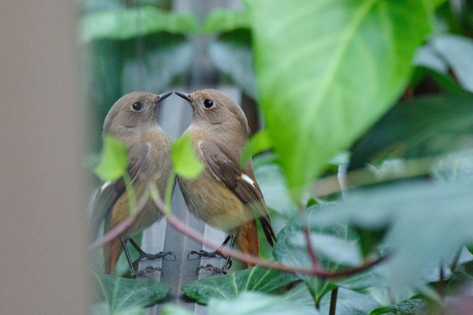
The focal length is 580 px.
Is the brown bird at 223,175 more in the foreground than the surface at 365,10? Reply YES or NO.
NO
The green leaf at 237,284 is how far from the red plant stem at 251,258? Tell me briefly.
Just about 33 mm.
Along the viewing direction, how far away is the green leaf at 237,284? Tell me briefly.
Estimated at 373 mm.
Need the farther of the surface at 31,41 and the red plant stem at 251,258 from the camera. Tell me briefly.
My answer is the red plant stem at 251,258.
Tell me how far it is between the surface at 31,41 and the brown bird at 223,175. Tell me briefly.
It's about 141 mm.
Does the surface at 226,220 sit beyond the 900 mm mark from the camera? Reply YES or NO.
NO
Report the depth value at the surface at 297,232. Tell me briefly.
Somewhere near 370 mm.
